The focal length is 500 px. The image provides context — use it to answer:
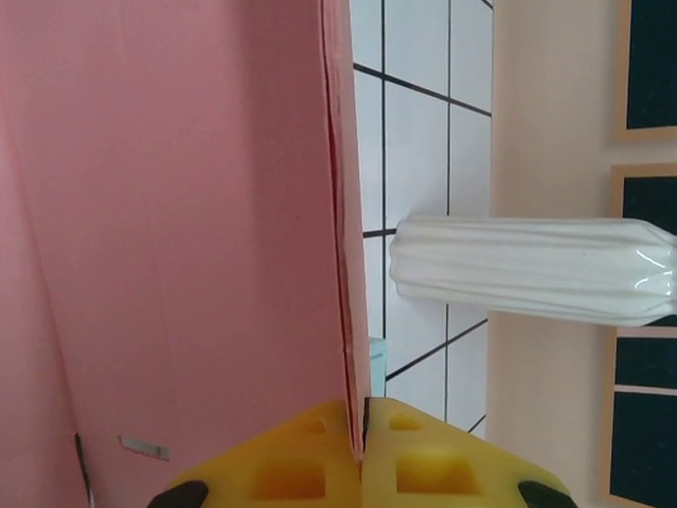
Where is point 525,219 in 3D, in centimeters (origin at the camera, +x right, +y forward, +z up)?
(11.2, 29.5, 2.0)

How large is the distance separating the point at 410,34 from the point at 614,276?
0.206 m

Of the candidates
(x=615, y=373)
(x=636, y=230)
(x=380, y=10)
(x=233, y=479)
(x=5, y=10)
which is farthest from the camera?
(x=615, y=373)

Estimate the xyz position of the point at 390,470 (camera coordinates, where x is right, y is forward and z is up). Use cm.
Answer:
(0.7, 6.6, -2.9)

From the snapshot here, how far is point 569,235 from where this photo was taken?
0.270m

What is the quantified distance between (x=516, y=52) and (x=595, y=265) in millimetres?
308

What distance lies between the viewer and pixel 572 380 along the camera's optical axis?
48.8 centimetres

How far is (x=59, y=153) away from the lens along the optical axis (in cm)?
13.3

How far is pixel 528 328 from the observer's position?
505 mm

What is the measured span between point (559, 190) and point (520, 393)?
213 mm

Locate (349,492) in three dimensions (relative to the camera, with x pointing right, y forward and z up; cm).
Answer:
(0.1, 6.2, -2.9)

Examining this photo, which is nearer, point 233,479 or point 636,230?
point 233,479

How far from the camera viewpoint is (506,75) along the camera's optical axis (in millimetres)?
484

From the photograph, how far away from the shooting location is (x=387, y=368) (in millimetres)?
338

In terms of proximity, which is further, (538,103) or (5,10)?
(538,103)

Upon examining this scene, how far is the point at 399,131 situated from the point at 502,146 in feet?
0.662

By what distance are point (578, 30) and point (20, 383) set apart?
506 millimetres

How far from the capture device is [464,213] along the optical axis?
431 millimetres

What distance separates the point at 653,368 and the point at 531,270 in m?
0.268

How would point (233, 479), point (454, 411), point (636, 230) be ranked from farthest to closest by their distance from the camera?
point (454, 411) > point (636, 230) > point (233, 479)

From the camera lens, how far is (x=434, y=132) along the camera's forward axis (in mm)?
375

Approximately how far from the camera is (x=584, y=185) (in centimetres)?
46.5

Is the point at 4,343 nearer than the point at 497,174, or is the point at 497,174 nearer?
the point at 4,343
